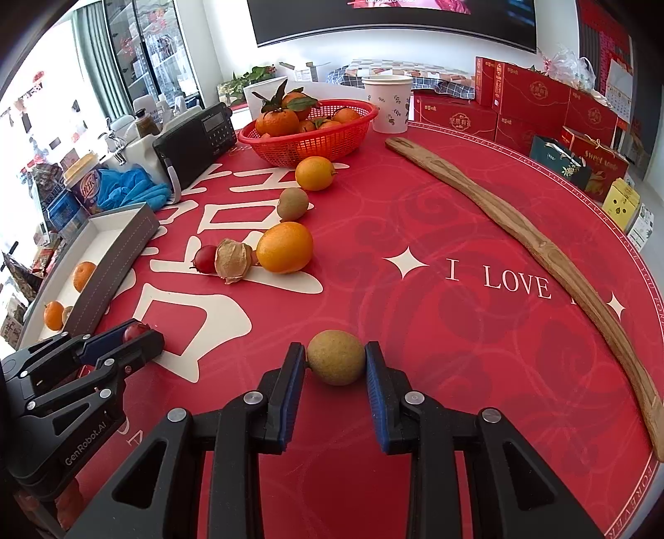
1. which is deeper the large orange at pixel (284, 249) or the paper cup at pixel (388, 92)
The farther one is the paper cup.
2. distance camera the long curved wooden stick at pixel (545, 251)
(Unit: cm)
Approximately 14.3 centimeters.
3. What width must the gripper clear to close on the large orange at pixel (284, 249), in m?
I'd estimate 0.036 meters.
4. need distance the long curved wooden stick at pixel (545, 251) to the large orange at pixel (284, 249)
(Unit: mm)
I'd say 188 millimeters.
